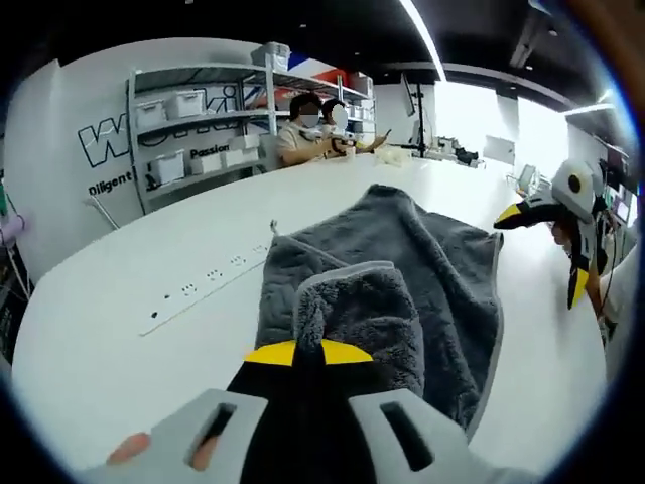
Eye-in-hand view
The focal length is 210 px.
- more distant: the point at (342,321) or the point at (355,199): the point at (355,199)
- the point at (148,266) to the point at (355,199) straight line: 484 millimeters
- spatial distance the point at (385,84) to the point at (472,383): 5896 millimeters
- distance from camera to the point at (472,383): 106 millimeters
